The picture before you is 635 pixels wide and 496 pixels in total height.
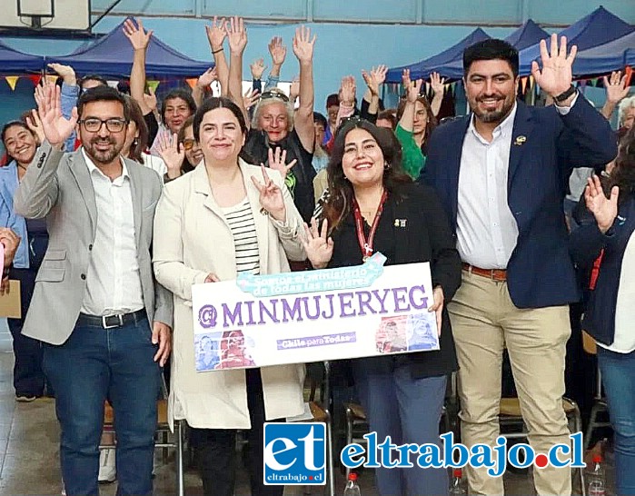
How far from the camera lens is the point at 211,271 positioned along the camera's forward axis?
9.29ft

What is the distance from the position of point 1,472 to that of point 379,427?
1929 millimetres

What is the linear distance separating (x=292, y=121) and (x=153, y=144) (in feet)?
2.91

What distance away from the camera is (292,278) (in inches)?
108

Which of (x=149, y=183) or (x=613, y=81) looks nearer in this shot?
(x=149, y=183)

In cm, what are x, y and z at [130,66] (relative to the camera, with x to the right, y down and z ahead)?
(-164, -159, 777)

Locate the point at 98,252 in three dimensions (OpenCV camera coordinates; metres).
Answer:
(-0.70, 0.01, 2.83)

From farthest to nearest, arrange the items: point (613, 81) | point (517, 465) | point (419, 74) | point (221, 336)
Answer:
point (419, 74) > point (613, 81) > point (517, 465) > point (221, 336)

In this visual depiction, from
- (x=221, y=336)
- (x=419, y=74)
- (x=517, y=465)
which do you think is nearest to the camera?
(x=221, y=336)

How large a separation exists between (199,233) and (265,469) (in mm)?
828

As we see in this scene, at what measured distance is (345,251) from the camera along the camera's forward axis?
9.31ft

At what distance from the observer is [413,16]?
34.5ft

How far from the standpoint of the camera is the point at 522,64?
22.5 feet

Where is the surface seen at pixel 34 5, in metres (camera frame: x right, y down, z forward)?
(-2.88, -2.46, 9.02)

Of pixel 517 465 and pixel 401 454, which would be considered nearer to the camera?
pixel 401 454

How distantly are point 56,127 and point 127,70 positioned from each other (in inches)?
212

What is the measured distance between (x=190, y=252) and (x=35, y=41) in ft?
26.3

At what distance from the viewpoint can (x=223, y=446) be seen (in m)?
2.93

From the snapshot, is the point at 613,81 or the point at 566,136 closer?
the point at 566,136

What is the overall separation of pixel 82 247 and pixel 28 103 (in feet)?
26.6

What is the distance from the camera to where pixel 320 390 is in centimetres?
448

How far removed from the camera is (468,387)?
301cm

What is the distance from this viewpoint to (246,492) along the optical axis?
3.64 m
